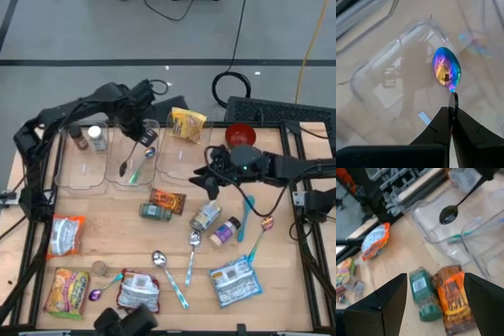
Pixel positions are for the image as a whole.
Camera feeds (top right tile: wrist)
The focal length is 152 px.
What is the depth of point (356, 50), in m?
0.18
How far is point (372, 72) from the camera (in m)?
0.19
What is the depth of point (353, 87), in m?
0.19
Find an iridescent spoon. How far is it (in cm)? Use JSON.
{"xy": [446, 68], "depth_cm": 18.2}
